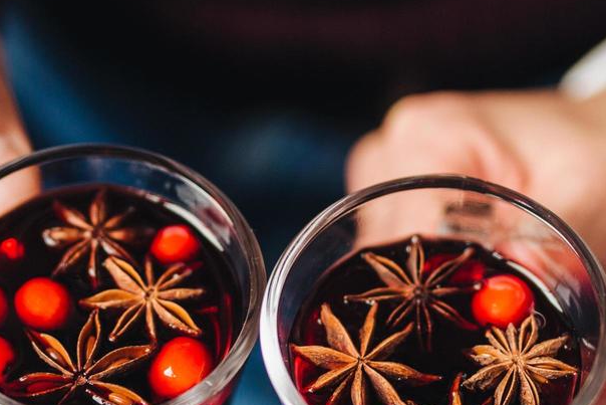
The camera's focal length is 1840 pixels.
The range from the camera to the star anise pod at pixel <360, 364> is 40.6 cm.
